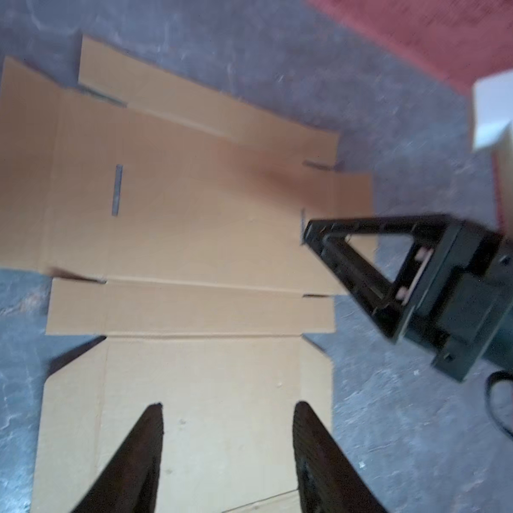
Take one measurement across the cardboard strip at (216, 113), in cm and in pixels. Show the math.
Actual size ≈ 28.4 cm
Edge pixels: (80, 61), (335, 160)
Size in pixels = √((335 − 80)² + (160 − 61)²) = 274 px
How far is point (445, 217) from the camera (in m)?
0.138
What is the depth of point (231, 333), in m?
0.272
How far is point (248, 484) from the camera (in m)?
0.264
